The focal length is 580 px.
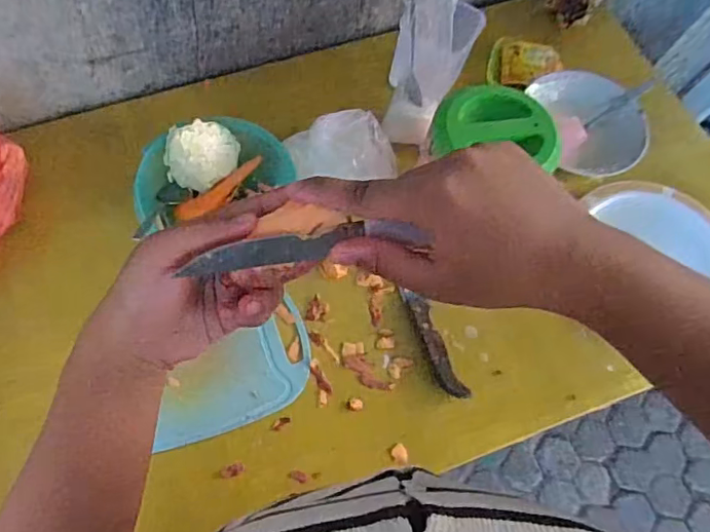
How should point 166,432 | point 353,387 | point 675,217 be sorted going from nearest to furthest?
point 166,432
point 353,387
point 675,217

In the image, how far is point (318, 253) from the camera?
0.32m

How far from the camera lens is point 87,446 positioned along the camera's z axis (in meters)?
0.32

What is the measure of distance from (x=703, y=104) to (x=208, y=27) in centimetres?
113.4

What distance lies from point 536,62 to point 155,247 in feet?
2.53

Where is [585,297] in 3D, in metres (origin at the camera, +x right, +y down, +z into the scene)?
(0.108, 0.016, 0.304)

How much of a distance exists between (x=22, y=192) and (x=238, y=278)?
0.48m

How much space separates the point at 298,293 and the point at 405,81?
32.0 cm

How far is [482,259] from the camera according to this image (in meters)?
0.29

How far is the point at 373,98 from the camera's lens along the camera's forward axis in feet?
2.86

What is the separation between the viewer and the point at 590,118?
0.84m

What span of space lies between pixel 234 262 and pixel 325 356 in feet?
1.27

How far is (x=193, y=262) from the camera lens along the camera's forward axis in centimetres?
30.6

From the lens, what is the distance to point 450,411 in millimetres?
680

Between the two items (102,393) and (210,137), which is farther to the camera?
(210,137)

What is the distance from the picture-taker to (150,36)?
2.378 feet

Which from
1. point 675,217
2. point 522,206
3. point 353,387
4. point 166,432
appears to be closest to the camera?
point 522,206

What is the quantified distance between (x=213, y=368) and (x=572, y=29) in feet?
2.46

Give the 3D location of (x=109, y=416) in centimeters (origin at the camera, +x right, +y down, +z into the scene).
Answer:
(-14.7, 9.0, 32.5)

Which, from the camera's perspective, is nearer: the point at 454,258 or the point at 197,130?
the point at 454,258

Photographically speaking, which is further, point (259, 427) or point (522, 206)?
point (259, 427)

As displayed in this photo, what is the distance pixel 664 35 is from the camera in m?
1.20

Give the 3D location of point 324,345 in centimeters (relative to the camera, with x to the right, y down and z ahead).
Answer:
(-4.0, 9.6, 68.6)
